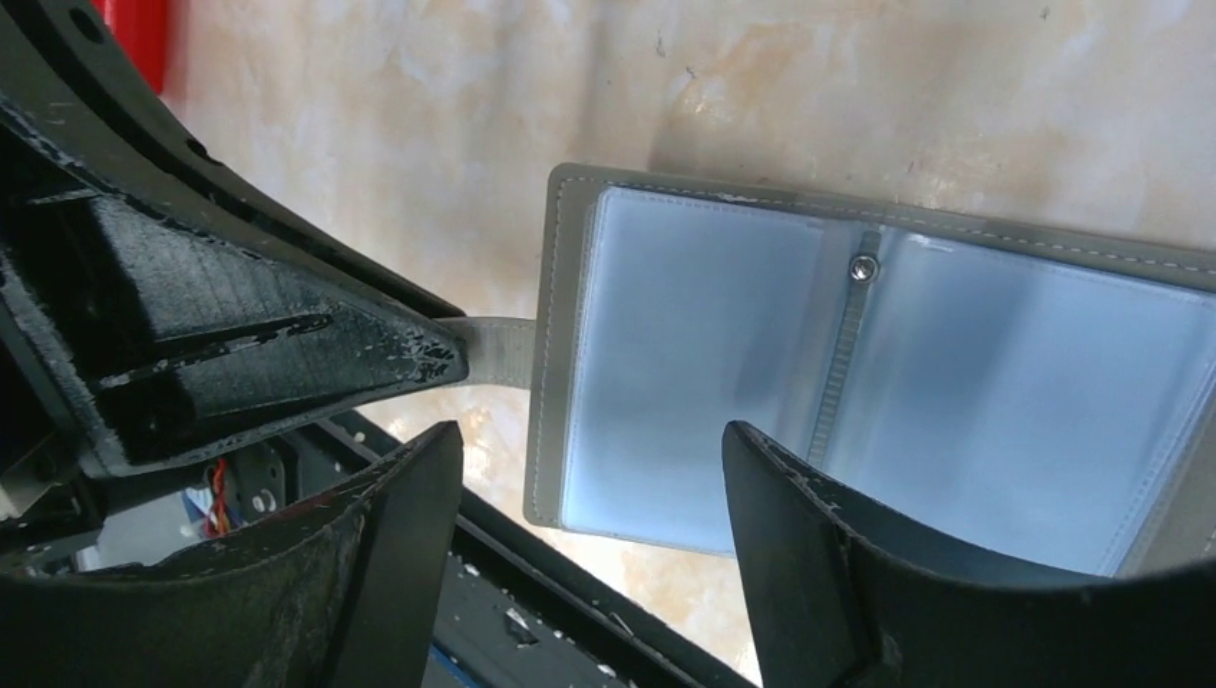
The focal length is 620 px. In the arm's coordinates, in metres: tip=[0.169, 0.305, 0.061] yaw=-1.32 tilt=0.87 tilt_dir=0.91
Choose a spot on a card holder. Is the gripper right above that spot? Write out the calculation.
Card holder: pixel (981, 379)
Where the gripper would land: (633, 414)
Gap right in the image ≈ 0.076 m
Gap up in the image ≈ 0.017 m
Image right, in the arm's axes = (cos(yaw), sin(yaw)) = (cos(-1.32), sin(-1.32)) = (0.248, -0.969)
Image up, in the arm's axes = (-sin(yaw), cos(yaw)) = (0.969, 0.248)
Move = gap right · image right + gap up · image up = 0.076 · (0.248, -0.969) + 0.017 · (0.969, 0.248) = (0.035, -0.069) m
Target = tip + move = (0.169, 0.305) + (0.035, -0.069) = (0.204, 0.236) m
Length of the move = √(0.035² + (-0.069)²) = 0.077 m
Lined up (within 0.02 m)? 0.077 ≥ 0.02, so no
